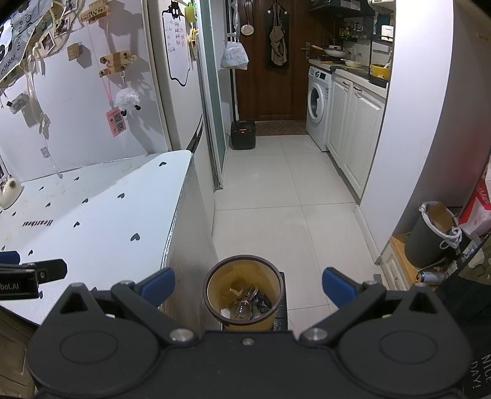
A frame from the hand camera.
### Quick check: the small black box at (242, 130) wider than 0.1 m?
Yes

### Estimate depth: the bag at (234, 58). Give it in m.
1.774 m

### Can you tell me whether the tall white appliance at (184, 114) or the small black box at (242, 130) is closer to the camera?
The tall white appliance

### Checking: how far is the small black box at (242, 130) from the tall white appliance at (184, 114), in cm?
140.5 cm

